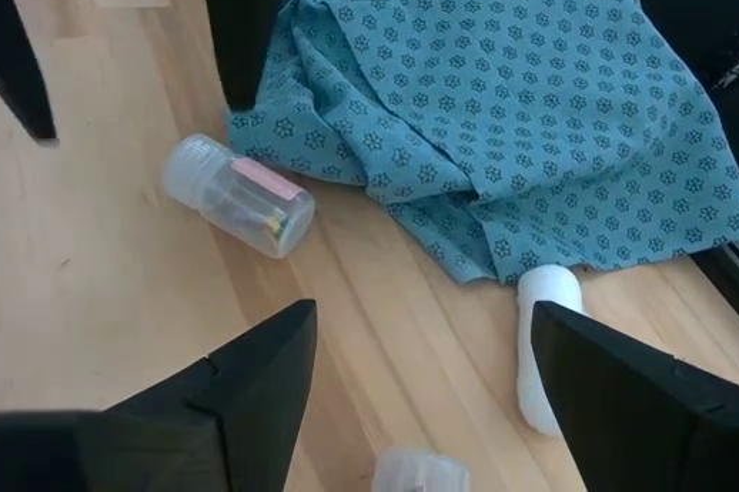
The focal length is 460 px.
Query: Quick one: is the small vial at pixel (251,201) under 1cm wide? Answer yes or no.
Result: no
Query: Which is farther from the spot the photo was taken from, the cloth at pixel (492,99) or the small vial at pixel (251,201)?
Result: The cloth is the farther one.
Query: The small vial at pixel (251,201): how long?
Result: 6.4cm.
